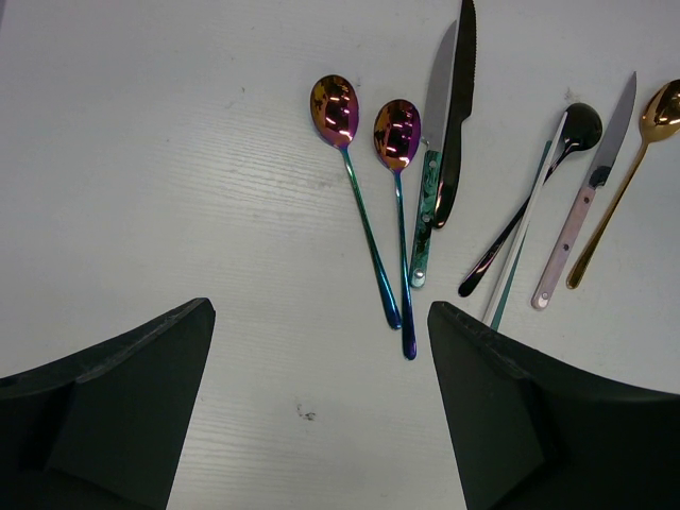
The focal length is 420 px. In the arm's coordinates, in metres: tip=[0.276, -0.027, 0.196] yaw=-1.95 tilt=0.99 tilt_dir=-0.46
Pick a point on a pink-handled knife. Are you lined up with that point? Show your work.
Pink-handled knife: pixel (574, 228)
Going straight down, the gripper lands at: (301, 307)
Gap right in the picture ≈ 0.231 m
Gap up in the picture ≈ 0.067 m
Picture right, in the arm's axes = (cos(yaw), sin(yaw)) = (cos(-1.95), sin(-1.95)) = (-0.370, -0.929)
Picture up, in the arm's axes = (-sin(yaw), cos(yaw)) = (0.929, -0.370)
Move = gap right × picture right + gap up × picture up = 0.231 × (-0.370, -0.929) + 0.067 × (0.929, -0.370) = (-0.023, -0.239) m
Target = tip + move = (0.276, -0.027) + (-0.023, -0.239) = (0.253, -0.266) m
Length of the move = √((-0.023)² + (-0.239)²) = 0.240 m
Lined up (within 0.02 m)? 0.240 ≥ 0.02, so no
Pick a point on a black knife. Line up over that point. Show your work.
Black knife: pixel (461, 96)
Going straight down, the gripper lands at: (301, 307)
Gap right in the picture ≈ 0.133 m
Gap up in the picture ≈ 0.178 m
Picture right, in the arm's axes = (cos(yaw), sin(yaw)) = (cos(-1.95), sin(-1.95)) = (-0.370, -0.929)
Picture up, in the arm's axes = (-sin(yaw), cos(yaw)) = (0.929, -0.370)
Move = gap right × picture right + gap up × picture up = 0.133 × (-0.370, -0.929) + 0.178 × (0.929, -0.370) = (0.116, -0.189) m
Target = tip + move = (0.276, -0.027) + (0.116, -0.189) = (0.392, -0.216) m
Length of the move = √(0.116² + (-0.189)²) = 0.222 m
Lined up before the move (within 0.02 m)? 0.222 ≥ 0.02, so no
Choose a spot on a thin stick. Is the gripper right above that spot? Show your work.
Thin stick: pixel (515, 266)
Going straight down, the gripper lands at: (301, 307)
Gap right in the picture ≈ 0.179 m
Gap up in the picture ≈ 0.035 m
Picture right, in the arm's axes = (cos(yaw), sin(yaw)) = (cos(-1.95), sin(-1.95)) = (-0.370, -0.929)
Picture up, in the arm's axes = (-sin(yaw), cos(yaw)) = (0.929, -0.370)
Move = gap right × picture right + gap up × picture up = 0.179 × (-0.370, -0.929) + 0.035 × (0.929, -0.370) = (-0.034, -0.179) m
Target = tip + move = (0.276, -0.027) + (-0.034, -0.179) = (0.242, -0.206) m
Length of the move = √((-0.034)² + (-0.179)²) = 0.182 m
Lined up (within 0.02 m)? 0.182 ≥ 0.02, so no
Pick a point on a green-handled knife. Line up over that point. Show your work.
Green-handled knife: pixel (438, 101)
Going straight down, the gripper lands at: (301, 307)
Gap right in the picture ≈ 0.112 m
Gap up in the picture ≈ 0.173 m
Picture right, in the arm's axes = (cos(yaw), sin(yaw)) = (cos(-1.95), sin(-1.95)) = (-0.370, -0.929)
Picture up, in the arm's axes = (-sin(yaw), cos(yaw)) = (0.929, -0.370)
Move = gap right × picture right + gap up × picture up = 0.112 × (-0.370, -0.929) + 0.173 × (0.929, -0.370) = (0.119, -0.168) m
Target = tip + move = (0.276, -0.027) + (0.119, -0.168) = (0.395, -0.195) m
Length of the move = √(0.119² + (-0.168)²) = 0.206 m
Lined up before the move (within 0.02 m)? 0.206 ≥ 0.02, so no
